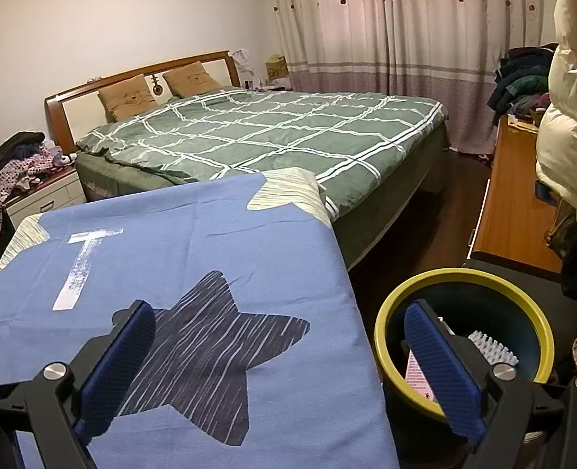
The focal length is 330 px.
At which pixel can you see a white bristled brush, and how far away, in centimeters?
(491, 343), 37.2 centimeters

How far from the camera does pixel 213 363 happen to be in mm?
286

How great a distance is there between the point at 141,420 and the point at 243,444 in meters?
0.095

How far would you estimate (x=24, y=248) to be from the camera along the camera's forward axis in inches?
19.48

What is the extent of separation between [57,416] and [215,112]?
2527mm

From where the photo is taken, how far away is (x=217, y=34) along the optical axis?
111.37 inches

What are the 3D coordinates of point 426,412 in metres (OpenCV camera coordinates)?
(0.136, 0.176, 0.266)

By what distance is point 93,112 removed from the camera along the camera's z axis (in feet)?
6.919

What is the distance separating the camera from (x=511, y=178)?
3.059 feet

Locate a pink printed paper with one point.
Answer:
(416, 370)

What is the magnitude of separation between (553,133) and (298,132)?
4.307ft

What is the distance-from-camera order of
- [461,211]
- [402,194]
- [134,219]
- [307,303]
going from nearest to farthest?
[307,303], [134,219], [402,194], [461,211]

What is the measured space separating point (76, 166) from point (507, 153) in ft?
8.550

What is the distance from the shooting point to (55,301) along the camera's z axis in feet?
1.208

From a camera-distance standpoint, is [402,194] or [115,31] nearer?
[402,194]

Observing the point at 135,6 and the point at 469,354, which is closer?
the point at 469,354

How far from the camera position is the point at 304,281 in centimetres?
37.5

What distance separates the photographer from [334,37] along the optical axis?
9.517ft

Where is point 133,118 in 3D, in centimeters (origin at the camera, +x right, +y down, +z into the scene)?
(-114.5, -84.7, 210.0)
